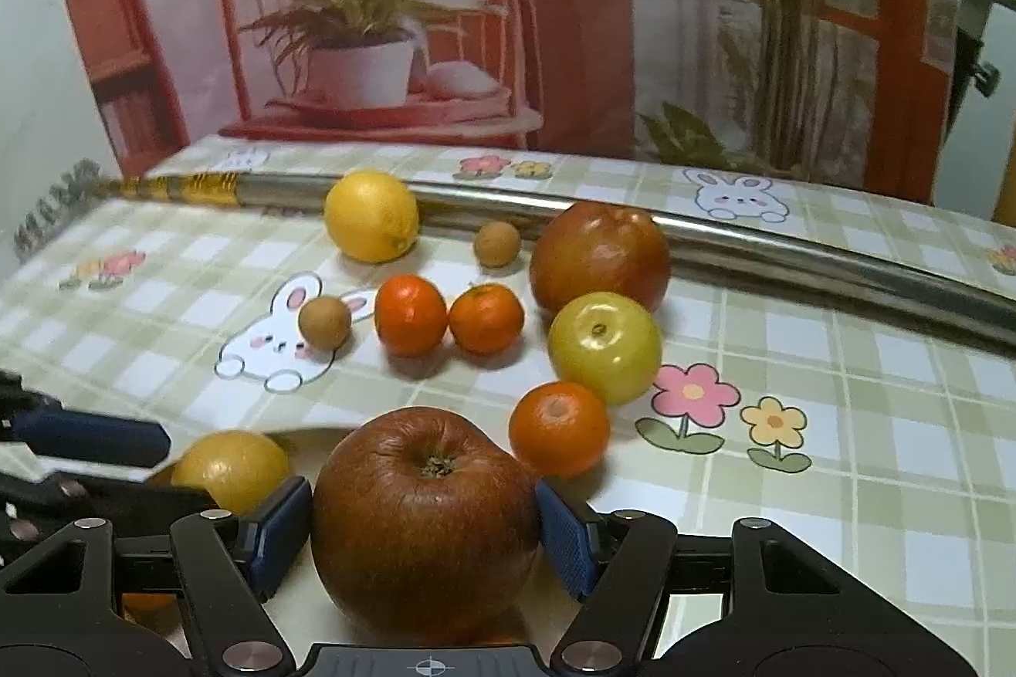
Input: Rejecting the object shown lower in the frame, which of the brown apple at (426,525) or the lemon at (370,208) would be chosen?
Output: The lemon.
Input: Which of the small brown fruit at (323,319) or the brown apple could a straight wire from the camera reach only using the longer length?
Output: The small brown fruit.
Input: Reading the image from its top edge downward, does the small brown fruit at (323,319) come before the brown apple?
Output: Yes.
Input: Suppose the left side of the image were blacked out. Would the small brown fruit at (323,319) be hidden?
Output: Yes.
Input: Would it be wrong to call the lemon the larger one compared with the small brown fruit at (323,319)?
Output: No.
Input: In a re-render with exponential distance fog, which would show stronger contrast, the lemon or the brown apple?
Output: The brown apple.
